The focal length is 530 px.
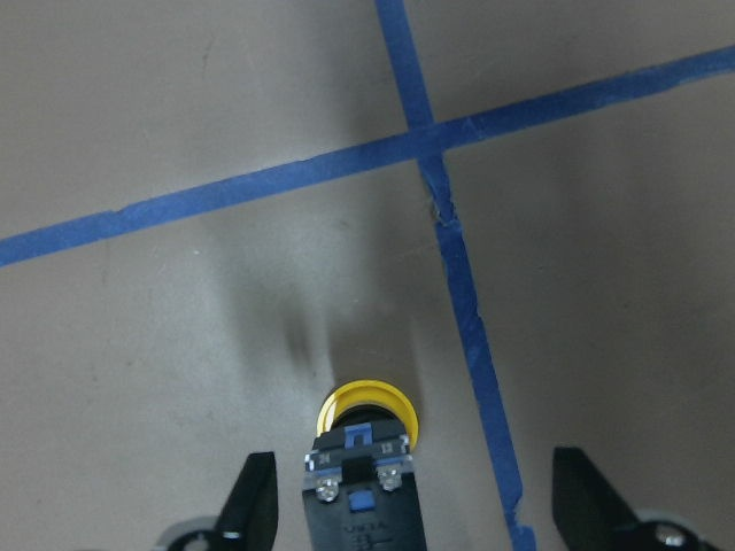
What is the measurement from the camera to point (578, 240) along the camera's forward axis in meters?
0.207

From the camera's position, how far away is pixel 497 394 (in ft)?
0.699

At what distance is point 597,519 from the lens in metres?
0.118

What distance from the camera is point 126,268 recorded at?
206mm

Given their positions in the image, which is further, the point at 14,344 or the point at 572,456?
the point at 14,344

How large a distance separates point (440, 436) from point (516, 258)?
7.7 cm

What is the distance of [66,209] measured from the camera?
0.203 meters

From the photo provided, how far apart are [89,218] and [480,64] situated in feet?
0.524

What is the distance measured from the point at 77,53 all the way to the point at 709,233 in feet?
0.822

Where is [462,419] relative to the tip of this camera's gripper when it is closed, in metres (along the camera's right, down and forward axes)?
(0.024, 0.000, 0.054)

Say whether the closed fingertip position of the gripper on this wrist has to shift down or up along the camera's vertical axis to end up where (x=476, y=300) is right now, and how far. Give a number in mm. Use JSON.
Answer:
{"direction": "up", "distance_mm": 49}

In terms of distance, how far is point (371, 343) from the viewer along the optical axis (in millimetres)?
211

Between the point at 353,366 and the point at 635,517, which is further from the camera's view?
the point at 353,366

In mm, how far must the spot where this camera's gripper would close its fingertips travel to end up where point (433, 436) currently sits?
57

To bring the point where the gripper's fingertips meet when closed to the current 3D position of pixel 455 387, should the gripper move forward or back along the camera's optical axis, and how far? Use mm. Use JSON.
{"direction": "forward", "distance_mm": 53}

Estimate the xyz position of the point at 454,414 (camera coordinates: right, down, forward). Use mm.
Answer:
(34, 55, 214)

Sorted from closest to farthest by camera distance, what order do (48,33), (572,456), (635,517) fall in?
(635,517), (572,456), (48,33)

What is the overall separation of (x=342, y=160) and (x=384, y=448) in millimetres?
107

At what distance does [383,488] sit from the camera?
137mm

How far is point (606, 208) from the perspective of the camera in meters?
0.206

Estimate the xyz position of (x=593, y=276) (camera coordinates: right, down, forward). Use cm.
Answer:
(8.7, -0.1, 20.9)

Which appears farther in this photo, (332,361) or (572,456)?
(332,361)

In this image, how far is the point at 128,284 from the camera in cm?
20.6

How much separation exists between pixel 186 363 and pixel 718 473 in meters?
0.221

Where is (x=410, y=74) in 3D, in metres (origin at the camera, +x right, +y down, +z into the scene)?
(0.015, -0.076, 0.200)

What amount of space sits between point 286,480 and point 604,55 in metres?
0.207

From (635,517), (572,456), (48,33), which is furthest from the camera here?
(48,33)
